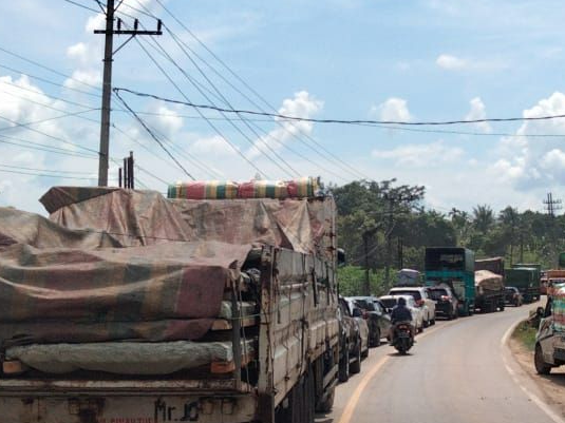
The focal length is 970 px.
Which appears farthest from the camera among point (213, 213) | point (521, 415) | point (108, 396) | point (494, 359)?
point (494, 359)

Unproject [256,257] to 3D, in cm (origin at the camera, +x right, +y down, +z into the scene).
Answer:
(-16, 30, 625)

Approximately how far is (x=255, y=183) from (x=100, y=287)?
6815 mm

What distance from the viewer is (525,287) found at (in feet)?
233

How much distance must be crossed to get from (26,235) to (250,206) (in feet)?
11.2

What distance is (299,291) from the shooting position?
8193mm

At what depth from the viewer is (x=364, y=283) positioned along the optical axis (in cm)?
7070

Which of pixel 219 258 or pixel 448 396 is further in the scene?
pixel 448 396

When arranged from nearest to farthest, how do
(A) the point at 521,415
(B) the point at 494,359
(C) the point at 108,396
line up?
1. (C) the point at 108,396
2. (A) the point at 521,415
3. (B) the point at 494,359

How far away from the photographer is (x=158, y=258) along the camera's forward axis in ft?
19.3

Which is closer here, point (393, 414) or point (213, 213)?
point (213, 213)

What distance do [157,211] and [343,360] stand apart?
371 inches

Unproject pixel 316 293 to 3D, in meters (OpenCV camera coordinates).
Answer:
(0.35, 0.85, 9.95)

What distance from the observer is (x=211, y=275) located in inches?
217

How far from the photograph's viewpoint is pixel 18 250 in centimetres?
607

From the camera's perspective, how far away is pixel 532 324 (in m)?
37.7

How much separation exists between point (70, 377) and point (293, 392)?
3.03 m

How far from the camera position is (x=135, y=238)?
7.41m

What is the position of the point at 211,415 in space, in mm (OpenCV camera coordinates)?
(-405, 1178, 5602)

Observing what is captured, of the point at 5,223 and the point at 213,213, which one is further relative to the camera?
the point at 213,213

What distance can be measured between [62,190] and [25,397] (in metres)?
3.21

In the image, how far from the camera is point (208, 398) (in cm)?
558

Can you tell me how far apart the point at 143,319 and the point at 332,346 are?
7.05 m
